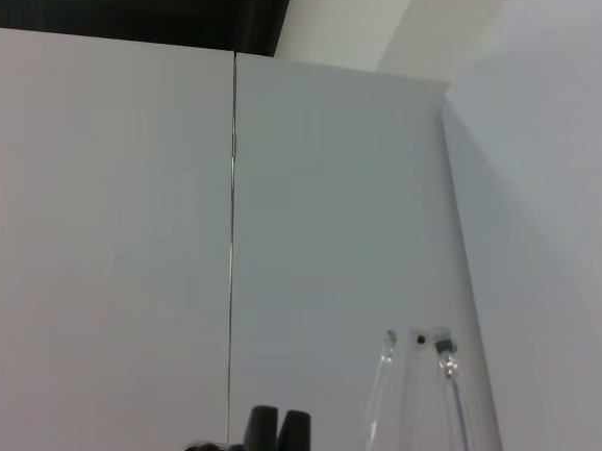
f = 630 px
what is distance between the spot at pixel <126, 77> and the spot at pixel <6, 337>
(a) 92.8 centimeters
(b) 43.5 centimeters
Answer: b
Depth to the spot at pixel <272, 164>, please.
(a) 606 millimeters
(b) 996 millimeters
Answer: b
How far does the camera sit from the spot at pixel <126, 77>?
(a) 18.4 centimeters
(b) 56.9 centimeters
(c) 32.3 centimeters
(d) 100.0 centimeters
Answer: d
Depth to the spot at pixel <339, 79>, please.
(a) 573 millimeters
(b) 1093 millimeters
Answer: b
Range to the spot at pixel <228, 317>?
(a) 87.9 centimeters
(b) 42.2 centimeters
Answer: a
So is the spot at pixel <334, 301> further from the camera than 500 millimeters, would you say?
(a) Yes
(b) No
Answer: a
